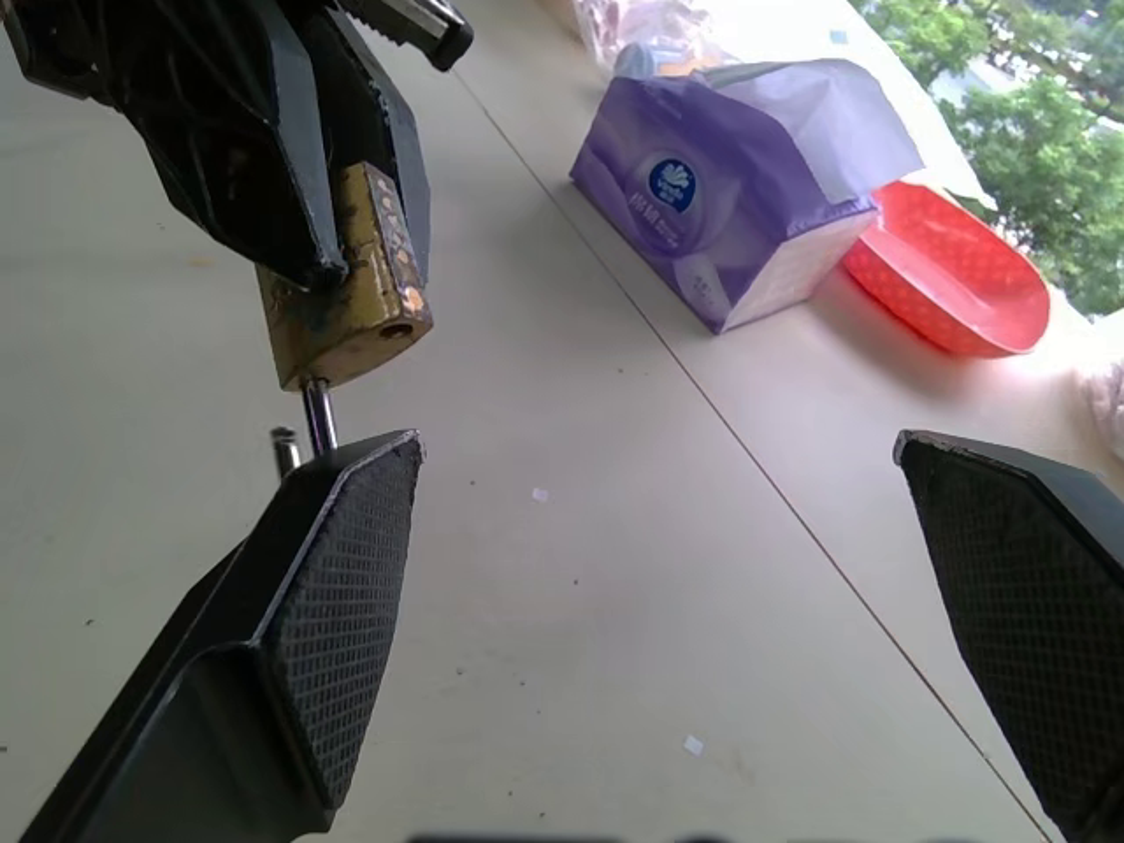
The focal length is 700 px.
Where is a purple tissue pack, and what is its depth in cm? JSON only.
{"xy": [705, 183], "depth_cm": 34.0}
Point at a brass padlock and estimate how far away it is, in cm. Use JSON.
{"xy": [338, 334], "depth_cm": 10.4}
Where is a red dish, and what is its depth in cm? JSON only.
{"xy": [931, 262], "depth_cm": 50.9}
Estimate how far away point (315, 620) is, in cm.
6.5
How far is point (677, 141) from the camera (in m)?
0.35
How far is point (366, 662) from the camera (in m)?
0.08
